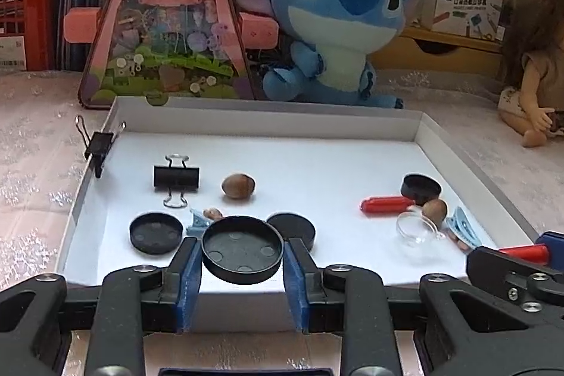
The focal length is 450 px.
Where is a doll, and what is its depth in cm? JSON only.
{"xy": [561, 36], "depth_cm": 46.8}
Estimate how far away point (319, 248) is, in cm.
28.2
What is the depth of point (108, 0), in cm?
39.5
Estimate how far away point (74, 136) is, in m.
0.378
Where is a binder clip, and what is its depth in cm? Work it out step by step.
Position in the image: (180, 181)
Endpoints: (153, 181), (198, 181)
Size in pixels = 198 − 153 = 45 px
Physical size ≈ 3.3 cm
Distance = focal length × physical size ÷ size in pixels = 450 × 3.3 ÷ 45 = 33.0 cm
